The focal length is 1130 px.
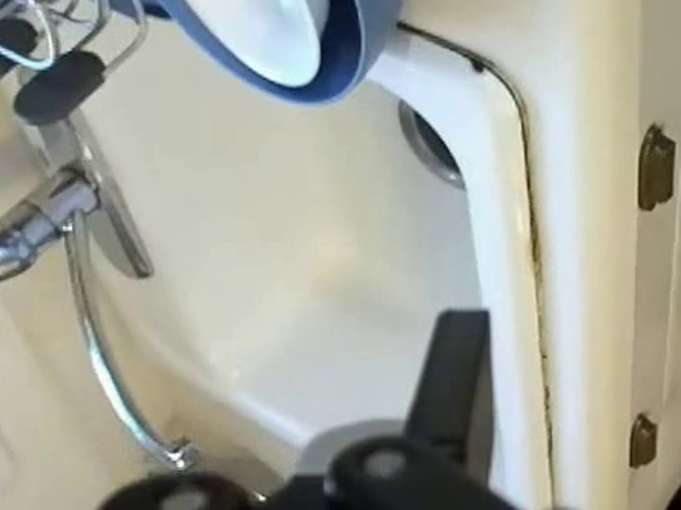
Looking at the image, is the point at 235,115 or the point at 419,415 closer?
the point at 419,415

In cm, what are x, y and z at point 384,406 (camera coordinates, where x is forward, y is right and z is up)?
(117.3, 4.7, -15.5)

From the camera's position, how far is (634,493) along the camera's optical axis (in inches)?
42.59

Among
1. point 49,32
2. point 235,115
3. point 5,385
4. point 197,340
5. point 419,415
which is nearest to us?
point 419,415

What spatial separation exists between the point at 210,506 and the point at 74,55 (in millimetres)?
650

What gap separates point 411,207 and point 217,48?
479 millimetres

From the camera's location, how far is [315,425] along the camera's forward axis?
119.2 cm

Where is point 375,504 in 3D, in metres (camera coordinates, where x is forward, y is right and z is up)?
(0.112, 0.004, -0.024)

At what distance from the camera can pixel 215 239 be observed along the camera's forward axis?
3.745 ft

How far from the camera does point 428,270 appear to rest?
3.825 feet

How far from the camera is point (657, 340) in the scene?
3.126 ft

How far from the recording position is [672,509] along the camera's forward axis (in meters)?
1.304

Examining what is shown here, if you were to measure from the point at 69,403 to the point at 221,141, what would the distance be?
483mm

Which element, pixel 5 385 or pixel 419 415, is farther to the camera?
pixel 5 385

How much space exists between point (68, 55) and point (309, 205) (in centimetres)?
48.4

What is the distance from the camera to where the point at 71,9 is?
2.318 feet

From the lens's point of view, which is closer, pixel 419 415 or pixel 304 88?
pixel 419 415

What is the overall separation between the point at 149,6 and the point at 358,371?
547 mm

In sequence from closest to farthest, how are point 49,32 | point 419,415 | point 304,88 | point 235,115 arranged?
1. point 419,415
2. point 304,88
3. point 49,32
4. point 235,115

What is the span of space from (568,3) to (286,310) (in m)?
0.773

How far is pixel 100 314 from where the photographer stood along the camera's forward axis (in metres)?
1.282

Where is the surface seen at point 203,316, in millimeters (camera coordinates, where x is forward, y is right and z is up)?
(1194, -132, -61)

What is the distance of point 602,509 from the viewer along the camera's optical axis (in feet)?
3.003
